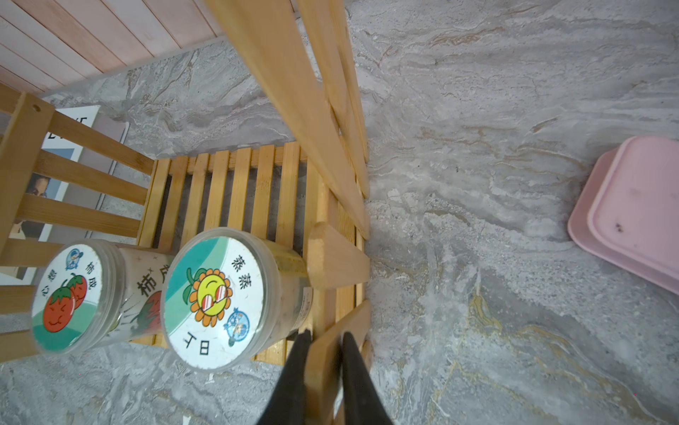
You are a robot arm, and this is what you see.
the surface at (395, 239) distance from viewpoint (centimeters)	23.5
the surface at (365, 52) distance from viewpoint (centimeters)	30.0
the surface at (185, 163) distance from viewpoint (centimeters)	29.6
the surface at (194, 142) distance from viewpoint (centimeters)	34.2
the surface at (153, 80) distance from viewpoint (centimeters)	40.7
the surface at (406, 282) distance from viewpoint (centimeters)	22.3
